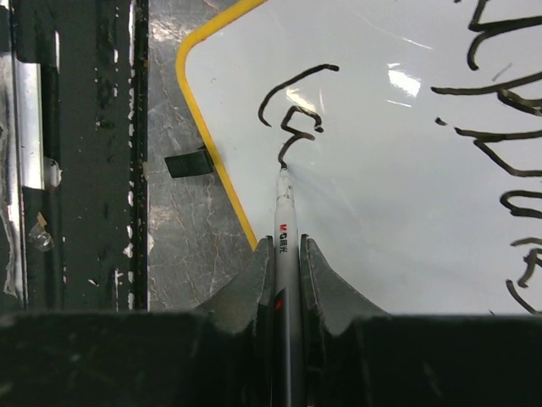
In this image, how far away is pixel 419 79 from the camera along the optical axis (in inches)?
5.62

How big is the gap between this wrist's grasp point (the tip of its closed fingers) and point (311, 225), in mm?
51

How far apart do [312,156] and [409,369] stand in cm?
15.5

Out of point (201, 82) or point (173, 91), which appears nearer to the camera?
point (201, 82)

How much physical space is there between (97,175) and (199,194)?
60 millimetres

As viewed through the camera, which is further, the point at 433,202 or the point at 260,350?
the point at 433,202

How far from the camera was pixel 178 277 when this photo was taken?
0.798ft

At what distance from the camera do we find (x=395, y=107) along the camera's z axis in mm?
152

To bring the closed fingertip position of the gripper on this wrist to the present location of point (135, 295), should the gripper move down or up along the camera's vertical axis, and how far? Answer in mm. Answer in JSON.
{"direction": "down", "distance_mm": 42}

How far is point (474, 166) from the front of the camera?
145 mm

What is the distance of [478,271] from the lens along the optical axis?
0.526 feet

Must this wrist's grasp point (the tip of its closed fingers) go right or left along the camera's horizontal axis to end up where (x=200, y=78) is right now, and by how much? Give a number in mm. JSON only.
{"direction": "left", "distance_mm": 45}

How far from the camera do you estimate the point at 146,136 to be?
0.740ft

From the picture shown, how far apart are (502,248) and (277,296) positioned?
0.347ft

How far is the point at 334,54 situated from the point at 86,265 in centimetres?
18.9

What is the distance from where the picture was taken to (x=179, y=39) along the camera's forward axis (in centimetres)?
22.0

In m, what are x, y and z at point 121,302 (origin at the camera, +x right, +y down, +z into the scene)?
(-0.095, 0.063, 0.239)

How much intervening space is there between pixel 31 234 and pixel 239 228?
0.12 meters

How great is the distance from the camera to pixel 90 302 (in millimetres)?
235

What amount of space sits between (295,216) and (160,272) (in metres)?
0.12

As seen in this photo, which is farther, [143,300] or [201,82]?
[143,300]

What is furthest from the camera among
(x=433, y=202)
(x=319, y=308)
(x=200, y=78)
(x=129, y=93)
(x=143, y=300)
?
(x=143, y=300)

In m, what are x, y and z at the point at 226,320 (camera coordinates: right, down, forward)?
(-0.008, 0.022, 0.069)

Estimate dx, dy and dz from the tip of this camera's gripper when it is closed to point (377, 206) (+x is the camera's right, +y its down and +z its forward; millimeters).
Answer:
(43, -16, 24)

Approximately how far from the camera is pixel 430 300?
179mm

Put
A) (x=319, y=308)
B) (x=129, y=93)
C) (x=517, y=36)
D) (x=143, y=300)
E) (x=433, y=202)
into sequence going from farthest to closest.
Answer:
(x=143, y=300) → (x=129, y=93) → (x=433, y=202) → (x=517, y=36) → (x=319, y=308)

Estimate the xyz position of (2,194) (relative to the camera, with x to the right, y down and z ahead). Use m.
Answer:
(-0.149, -0.005, 0.213)
